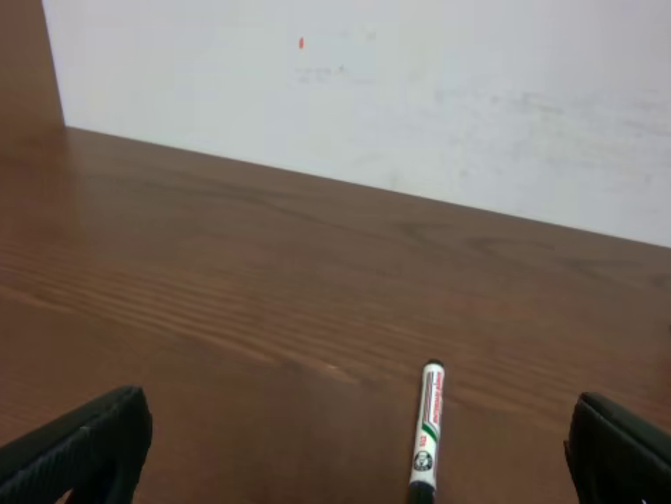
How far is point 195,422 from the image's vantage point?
28.8cm

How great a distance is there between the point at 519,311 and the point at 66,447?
411mm

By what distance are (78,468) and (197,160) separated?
648mm

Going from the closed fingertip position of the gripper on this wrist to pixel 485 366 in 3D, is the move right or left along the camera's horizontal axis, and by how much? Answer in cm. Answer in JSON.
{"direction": "right", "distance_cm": 11.5}

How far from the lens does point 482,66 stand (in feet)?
1.728

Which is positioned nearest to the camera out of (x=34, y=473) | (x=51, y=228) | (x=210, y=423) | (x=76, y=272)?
(x=34, y=473)

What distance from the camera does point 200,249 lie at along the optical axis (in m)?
0.467

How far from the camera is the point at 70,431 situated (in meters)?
0.073

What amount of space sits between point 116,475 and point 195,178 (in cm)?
57.4

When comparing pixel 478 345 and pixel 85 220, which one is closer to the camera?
pixel 478 345

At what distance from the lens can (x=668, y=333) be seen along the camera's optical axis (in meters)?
0.407

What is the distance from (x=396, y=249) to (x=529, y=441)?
0.250 metres

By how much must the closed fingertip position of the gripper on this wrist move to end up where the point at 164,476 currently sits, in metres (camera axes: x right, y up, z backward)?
(-0.099, -0.091, -0.161)

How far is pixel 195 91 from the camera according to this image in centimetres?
65.7

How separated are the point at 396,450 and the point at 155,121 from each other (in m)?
0.612

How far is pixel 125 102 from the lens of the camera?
27.61 inches

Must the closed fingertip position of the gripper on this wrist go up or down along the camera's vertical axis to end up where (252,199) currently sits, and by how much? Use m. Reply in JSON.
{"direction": "up", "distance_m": 0.100}

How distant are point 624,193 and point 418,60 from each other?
0.997 ft

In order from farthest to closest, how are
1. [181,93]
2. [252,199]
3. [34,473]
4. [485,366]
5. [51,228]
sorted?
[181,93]
[252,199]
[51,228]
[485,366]
[34,473]

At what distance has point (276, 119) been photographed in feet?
2.098

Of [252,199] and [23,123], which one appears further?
[23,123]

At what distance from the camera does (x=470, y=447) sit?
0.945ft

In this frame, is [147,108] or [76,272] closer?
[76,272]

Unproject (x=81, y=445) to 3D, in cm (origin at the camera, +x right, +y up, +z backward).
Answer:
(-4.1, -3.1, -7.5)

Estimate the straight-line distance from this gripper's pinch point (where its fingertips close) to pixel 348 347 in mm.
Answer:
266

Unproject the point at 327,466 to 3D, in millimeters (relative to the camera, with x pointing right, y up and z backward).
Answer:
(-4, -127, -268)

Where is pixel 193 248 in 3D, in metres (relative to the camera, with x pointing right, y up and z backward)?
(-0.143, 0.004, -0.469)
